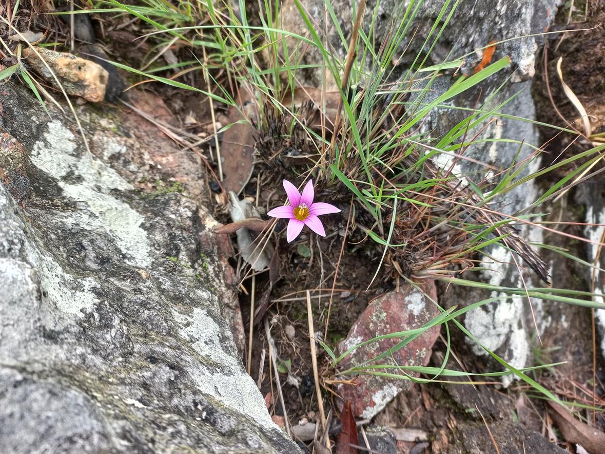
Query: For this image, determine the depth of the thin twig at (337, 266). Give it in centimetres.
Result: 20.3
Query: Could you tell me how far apart the reddish rock at (386, 323) and the dry grass blade at (276, 373) really are? Give it in centimetres.
Result: 4.8
Query: please estimate depth for the reddish rock at (386, 323)
Give it in centimetres.
Result: 20.0
Query: Would you say the dried brown leaf at (239, 143) sits under 11 cm away from the camera?
Result: No.
